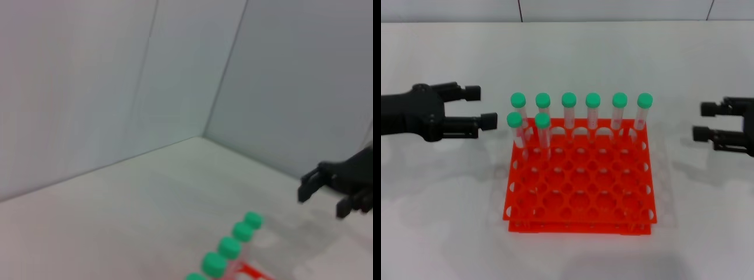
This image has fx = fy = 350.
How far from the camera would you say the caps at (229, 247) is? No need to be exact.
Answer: 33 cm.
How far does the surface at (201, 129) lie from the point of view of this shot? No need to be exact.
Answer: 100 cm.
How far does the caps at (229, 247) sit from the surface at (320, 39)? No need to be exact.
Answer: 68 cm.
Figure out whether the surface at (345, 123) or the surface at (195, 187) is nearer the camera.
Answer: The surface at (195, 187).
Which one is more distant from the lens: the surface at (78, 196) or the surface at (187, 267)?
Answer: The surface at (78, 196).
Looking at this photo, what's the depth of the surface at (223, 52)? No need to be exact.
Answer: 91 cm.
